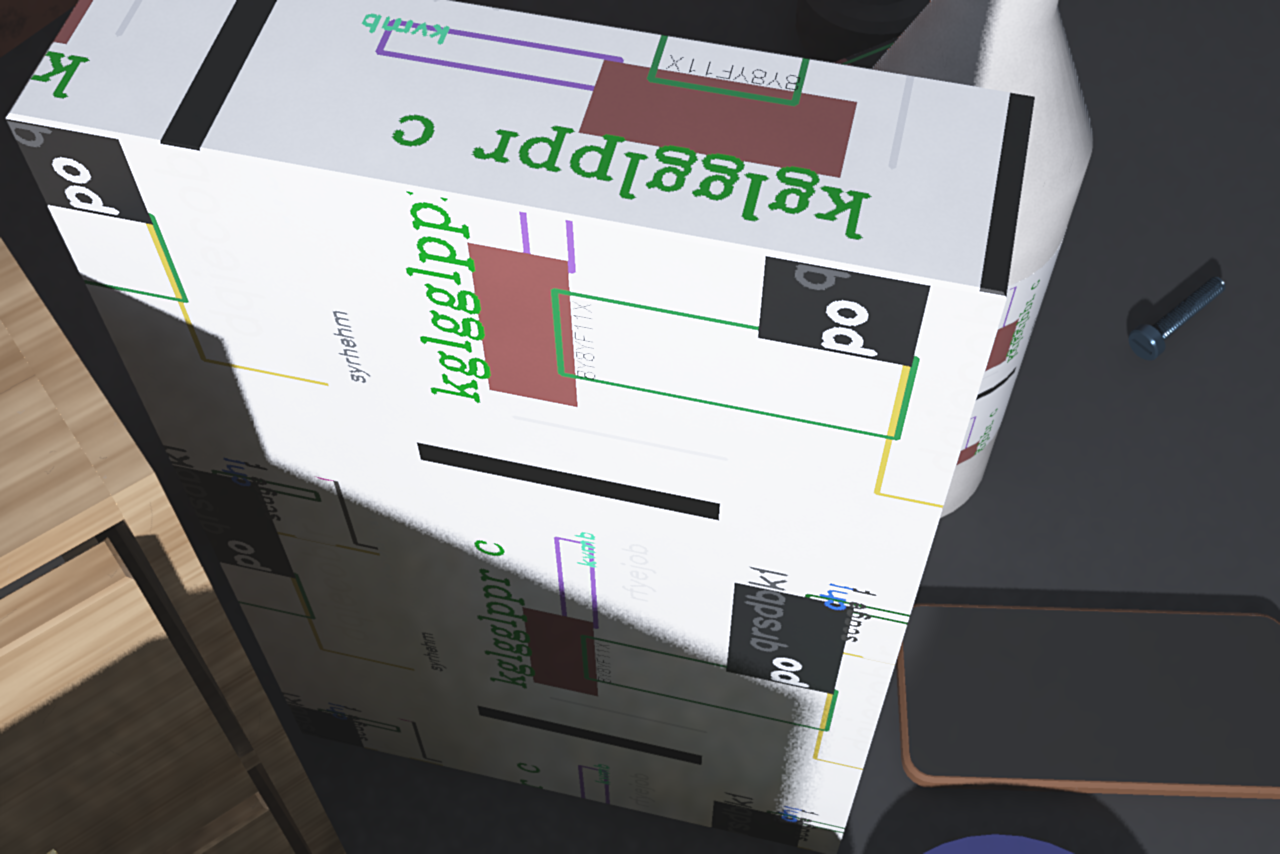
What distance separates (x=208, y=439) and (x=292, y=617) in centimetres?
10.2

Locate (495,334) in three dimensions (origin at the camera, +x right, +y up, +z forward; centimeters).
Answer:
(-3.1, 2.0, 33.9)

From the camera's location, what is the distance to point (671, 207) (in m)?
0.302

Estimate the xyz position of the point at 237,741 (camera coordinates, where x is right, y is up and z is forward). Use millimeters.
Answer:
(-109, -85, 432)

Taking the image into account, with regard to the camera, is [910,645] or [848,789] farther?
[910,645]

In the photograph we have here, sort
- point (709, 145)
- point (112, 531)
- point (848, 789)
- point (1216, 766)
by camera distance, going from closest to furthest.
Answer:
1. point (709, 145)
2. point (112, 531)
3. point (848, 789)
4. point (1216, 766)

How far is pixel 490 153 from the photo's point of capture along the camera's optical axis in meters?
0.310

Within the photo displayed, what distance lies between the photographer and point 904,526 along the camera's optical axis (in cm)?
36.5

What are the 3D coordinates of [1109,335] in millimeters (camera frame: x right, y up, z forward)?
(201, 39, 683)

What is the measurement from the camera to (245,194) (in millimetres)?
319

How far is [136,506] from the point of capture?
1.061 ft

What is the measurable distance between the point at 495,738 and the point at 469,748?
1.9 centimetres

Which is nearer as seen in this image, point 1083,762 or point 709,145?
point 709,145

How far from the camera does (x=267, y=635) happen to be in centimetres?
51.3

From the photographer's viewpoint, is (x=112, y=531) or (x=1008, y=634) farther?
(x=1008, y=634)

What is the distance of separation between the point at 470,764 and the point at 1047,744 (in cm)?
20.8

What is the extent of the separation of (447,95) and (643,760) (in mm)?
276

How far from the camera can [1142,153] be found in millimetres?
739

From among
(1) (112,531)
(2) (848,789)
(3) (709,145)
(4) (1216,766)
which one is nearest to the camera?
(3) (709,145)

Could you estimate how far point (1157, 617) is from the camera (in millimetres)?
601

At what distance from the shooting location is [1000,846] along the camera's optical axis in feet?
1.763

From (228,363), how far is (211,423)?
3.2 centimetres
